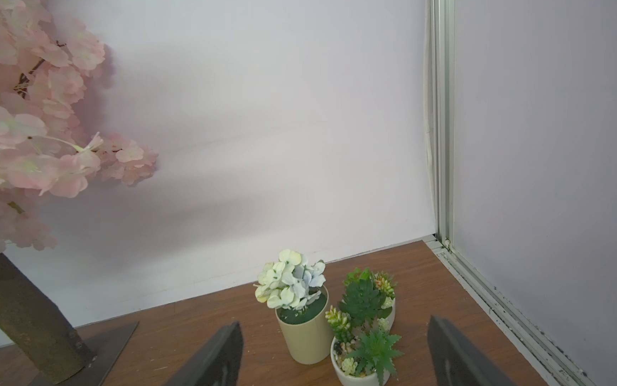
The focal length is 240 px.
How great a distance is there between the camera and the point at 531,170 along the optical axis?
0.321 metres

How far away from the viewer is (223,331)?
9.4cm

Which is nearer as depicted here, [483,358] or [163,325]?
[483,358]

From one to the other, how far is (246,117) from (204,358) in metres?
0.477

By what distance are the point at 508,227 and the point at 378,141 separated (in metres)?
0.287

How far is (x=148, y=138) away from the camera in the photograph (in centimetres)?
50.3

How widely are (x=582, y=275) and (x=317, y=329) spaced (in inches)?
13.58

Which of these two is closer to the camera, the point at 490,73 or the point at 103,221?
the point at 490,73

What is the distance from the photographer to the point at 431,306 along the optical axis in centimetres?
37.8

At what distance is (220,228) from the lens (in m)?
0.570

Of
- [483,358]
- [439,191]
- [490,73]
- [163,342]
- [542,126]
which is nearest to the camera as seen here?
[483,358]

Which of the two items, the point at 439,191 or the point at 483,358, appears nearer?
the point at 483,358

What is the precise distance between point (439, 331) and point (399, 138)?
1.683ft

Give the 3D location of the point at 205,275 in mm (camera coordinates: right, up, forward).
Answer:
(-248, -190, 599)

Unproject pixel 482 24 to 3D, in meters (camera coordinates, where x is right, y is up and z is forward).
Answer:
(0.274, 0.247, 0.361)

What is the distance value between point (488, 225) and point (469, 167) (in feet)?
0.354

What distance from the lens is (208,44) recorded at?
457mm

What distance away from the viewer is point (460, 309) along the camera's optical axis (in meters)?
0.358

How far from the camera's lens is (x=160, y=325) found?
502mm

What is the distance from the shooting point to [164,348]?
443mm

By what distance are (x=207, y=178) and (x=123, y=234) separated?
226 mm

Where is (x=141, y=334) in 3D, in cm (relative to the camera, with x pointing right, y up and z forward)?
(-32.9, -26.1, 49.1)

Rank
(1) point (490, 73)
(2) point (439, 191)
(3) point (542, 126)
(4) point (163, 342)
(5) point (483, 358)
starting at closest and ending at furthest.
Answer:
(5) point (483, 358) < (3) point (542, 126) < (1) point (490, 73) < (4) point (163, 342) < (2) point (439, 191)
